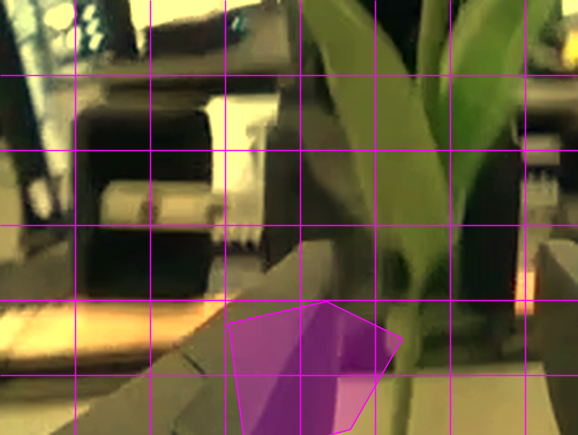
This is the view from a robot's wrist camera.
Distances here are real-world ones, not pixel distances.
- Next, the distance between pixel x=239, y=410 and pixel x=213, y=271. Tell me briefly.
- Straight line: 192 mm.
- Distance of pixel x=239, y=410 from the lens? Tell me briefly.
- 67 mm, roughly.
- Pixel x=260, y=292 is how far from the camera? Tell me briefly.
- Around 91 mm.
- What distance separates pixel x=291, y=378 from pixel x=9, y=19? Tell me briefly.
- Estimated: 3393 mm.
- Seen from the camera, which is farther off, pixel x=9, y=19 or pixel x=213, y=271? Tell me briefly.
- Probably pixel x=9, y=19.
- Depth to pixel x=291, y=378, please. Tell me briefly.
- That's 75 mm.
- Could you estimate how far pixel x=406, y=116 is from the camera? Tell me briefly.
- About 158 mm from the camera.
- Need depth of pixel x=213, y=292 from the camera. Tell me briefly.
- Approximately 260 mm.
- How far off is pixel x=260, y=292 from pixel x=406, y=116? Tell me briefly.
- The distance is about 76 mm.
